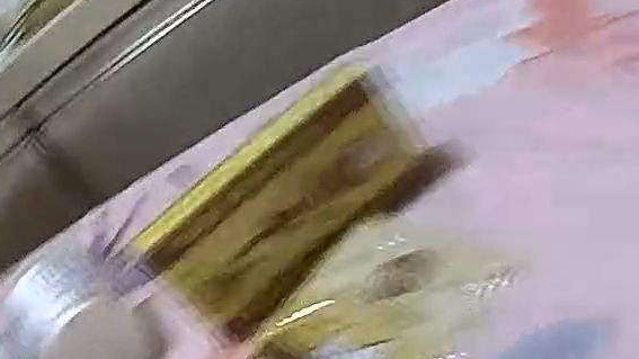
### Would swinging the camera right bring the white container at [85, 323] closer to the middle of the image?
No.

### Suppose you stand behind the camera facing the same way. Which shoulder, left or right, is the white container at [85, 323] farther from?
Right.

